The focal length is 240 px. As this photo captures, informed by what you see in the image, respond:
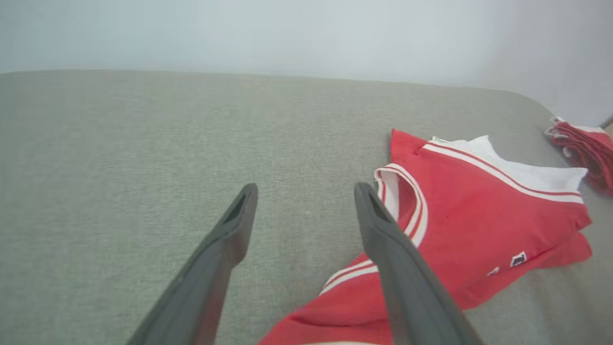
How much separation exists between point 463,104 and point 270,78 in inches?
13.55

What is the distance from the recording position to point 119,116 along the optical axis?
0.268 m

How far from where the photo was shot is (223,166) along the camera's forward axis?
9.59 inches

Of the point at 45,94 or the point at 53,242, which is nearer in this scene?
the point at 53,242

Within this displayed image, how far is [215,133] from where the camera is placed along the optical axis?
27.3 cm

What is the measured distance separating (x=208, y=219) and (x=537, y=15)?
838mm

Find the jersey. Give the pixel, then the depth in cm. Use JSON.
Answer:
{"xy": [462, 227], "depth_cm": 21.4}

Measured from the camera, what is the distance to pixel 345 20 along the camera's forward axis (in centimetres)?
49.6

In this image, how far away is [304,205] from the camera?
9.11 inches

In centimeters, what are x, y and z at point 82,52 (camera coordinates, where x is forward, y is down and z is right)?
(43.0, -22.6, -42.0)

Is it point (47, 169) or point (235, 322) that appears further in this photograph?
point (47, 169)

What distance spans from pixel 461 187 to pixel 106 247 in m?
0.322

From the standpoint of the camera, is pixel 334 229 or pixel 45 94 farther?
pixel 45 94

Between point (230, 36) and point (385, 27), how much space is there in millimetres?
326

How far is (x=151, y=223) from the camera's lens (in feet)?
0.640

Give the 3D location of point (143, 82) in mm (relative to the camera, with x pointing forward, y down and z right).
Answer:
(321, -122, -221)

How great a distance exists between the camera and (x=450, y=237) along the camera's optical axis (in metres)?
0.209

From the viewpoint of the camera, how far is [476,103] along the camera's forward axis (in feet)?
1.476
